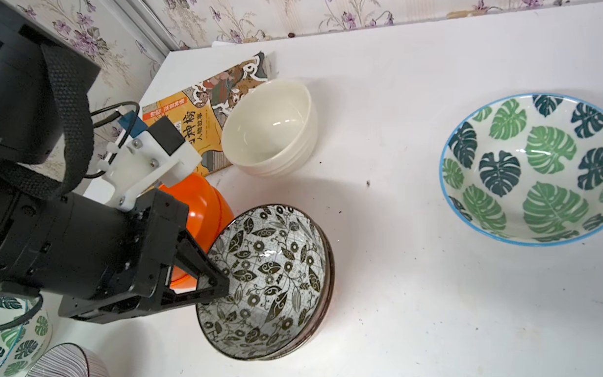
* **depth to the point at (531,322):** 227 millimeters
* **the point at (450,171) camera depth:** 264 millimeters
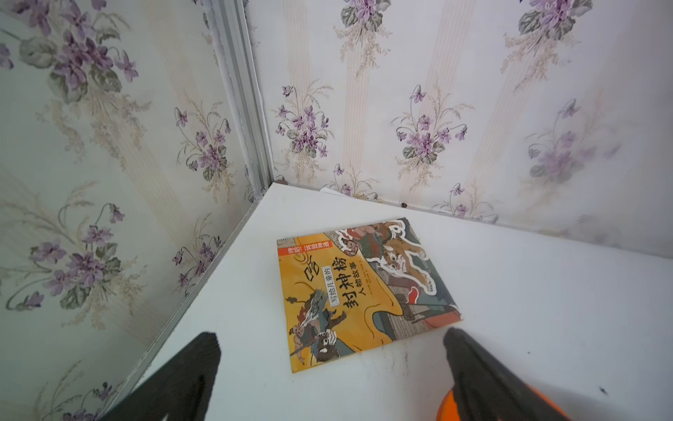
* **depth to the point at (221,249):** 463 millimeters
* **the point at (202,394) camera depth:** 85 millimeters
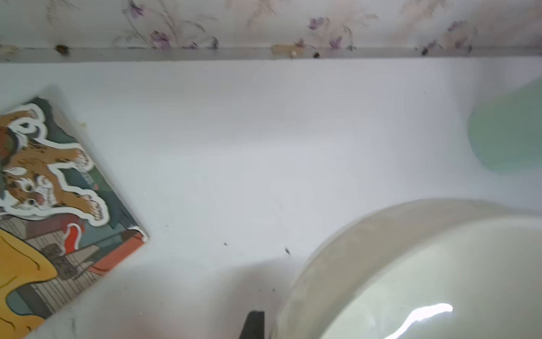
* **depth to the point at (429,74):** 395 millimeters
* **the point at (316,332) camera depth:** 59 millimeters
